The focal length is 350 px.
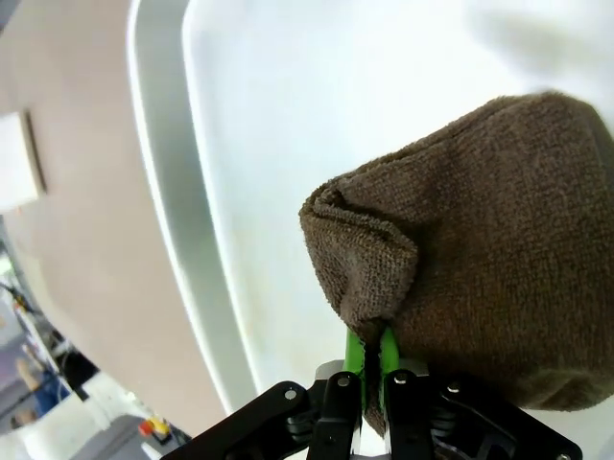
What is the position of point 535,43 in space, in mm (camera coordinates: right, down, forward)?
(77, -65, 83)

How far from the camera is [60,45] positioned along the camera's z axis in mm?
218

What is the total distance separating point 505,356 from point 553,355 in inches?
0.68

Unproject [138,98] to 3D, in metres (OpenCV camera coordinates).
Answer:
(-0.082, -0.071, 0.152)

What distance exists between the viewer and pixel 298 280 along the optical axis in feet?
0.593

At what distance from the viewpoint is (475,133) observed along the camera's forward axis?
0.096m

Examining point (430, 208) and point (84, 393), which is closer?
point (430, 208)

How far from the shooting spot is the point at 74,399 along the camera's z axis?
64.0 cm

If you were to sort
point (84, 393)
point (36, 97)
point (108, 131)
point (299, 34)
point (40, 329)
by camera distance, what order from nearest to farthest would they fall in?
point (299, 34)
point (108, 131)
point (36, 97)
point (84, 393)
point (40, 329)

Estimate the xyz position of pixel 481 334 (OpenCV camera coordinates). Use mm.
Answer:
(60, 31, 103)

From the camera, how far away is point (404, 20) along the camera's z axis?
0.338 ft

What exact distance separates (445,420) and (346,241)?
0.218 ft

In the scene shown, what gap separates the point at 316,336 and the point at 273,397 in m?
0.100

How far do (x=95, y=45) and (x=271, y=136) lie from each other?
0.558ft

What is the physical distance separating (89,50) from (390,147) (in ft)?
0.755

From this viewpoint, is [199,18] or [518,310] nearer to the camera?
[518,310]

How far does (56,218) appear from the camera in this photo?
357 millimetres

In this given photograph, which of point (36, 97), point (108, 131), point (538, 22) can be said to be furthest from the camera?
point (36, 97)

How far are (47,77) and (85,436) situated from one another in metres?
0.744

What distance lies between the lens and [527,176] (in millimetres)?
88

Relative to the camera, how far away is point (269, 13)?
0.413 feet

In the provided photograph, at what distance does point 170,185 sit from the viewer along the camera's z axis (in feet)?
0.579
